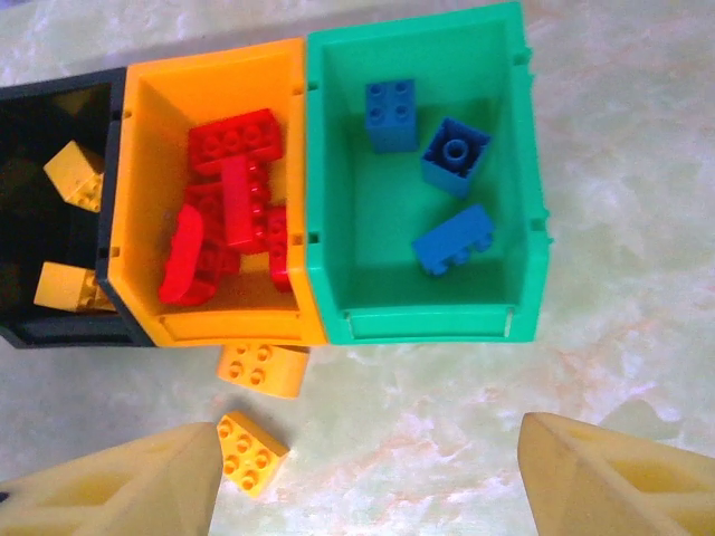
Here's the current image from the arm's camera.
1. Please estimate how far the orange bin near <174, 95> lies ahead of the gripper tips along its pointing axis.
9.6 in
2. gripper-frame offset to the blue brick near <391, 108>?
0.7 in to the right; 1.9 in up; 8.7 in forward
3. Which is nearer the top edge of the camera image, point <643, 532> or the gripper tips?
the gripper tips
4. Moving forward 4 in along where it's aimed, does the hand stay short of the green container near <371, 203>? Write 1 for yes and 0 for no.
1
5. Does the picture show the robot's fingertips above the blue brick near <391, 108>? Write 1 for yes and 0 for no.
0
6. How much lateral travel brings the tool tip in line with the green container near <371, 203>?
0.2 in to the right
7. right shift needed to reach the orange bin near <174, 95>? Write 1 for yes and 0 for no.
0
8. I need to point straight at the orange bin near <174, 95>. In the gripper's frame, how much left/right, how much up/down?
5.0 in to the left; 2.2 in up
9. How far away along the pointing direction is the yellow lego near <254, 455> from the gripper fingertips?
5.3 in
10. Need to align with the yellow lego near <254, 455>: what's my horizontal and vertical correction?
2.8 in to the left; 6.1 in down
